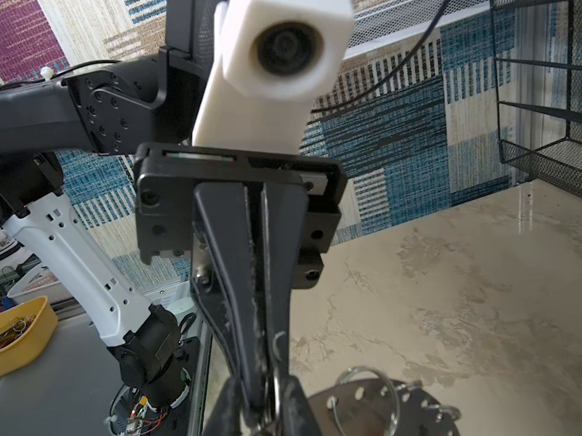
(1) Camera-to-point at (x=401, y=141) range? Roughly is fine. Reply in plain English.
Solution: Depth: 72 cm.
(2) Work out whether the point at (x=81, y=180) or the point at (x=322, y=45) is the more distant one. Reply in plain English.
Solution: I'd go with the point at (x=81, y=180).
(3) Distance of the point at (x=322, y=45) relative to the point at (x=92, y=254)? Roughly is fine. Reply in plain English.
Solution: Roughly 41 cm in a straight line.
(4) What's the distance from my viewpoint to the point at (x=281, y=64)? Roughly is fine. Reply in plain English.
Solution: About 11 cm.
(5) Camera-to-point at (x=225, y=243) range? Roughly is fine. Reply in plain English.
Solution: It's roughly 12 cm from the lens.
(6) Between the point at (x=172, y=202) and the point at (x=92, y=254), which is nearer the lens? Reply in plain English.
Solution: It looks like the point at (x=172, y=202) is nearer.
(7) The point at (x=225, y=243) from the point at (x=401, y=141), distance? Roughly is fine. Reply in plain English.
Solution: Approximately 67 cm.
